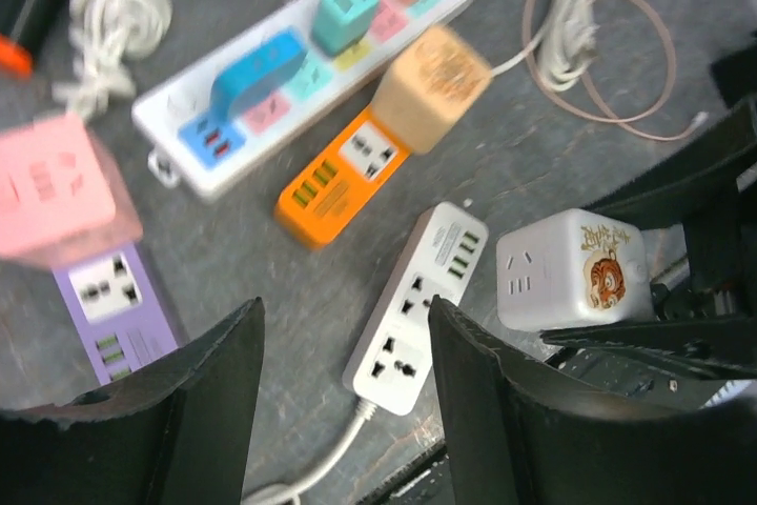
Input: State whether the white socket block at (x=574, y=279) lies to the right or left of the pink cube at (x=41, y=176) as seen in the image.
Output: right
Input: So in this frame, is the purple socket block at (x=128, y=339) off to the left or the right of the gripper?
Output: left
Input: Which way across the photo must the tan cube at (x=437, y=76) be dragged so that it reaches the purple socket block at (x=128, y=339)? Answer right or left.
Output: left
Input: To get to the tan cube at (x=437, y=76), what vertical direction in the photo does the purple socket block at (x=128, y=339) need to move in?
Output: up
